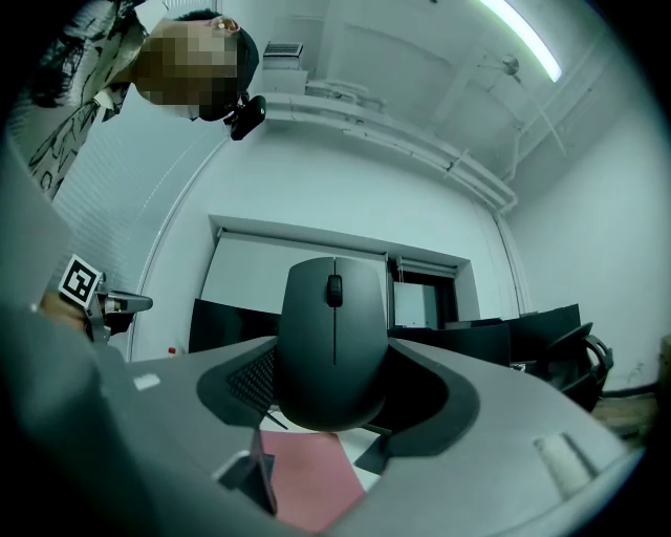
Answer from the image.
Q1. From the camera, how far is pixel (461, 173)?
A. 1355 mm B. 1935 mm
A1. A.

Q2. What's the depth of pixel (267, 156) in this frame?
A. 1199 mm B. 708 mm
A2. A.

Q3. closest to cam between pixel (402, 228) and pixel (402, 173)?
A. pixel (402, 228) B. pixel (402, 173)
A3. A.

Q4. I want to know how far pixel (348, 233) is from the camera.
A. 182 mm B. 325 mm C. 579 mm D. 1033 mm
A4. D.

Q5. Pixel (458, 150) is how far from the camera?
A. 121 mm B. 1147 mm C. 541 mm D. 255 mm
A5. B.

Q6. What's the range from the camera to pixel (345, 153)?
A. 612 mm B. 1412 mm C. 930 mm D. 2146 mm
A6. B.

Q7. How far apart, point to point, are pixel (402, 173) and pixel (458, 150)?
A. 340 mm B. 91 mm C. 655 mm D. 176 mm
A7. C.

